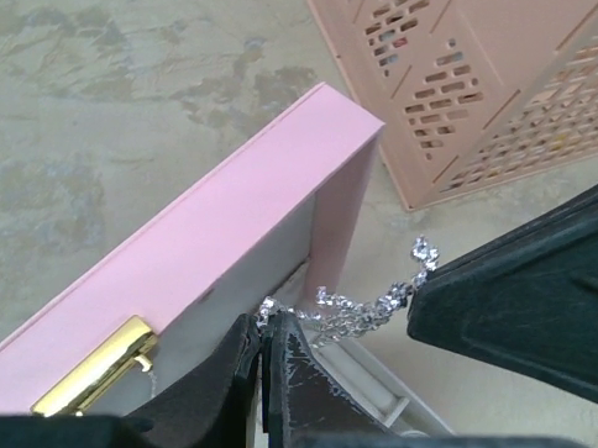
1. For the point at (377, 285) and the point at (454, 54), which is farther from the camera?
point at (377, 285)
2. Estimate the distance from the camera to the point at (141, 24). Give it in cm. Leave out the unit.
47.3
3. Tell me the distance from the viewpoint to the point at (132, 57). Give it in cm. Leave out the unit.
45.7
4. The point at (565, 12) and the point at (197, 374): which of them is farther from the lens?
point at (565, 12)
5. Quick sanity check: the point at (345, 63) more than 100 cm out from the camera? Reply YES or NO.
NO
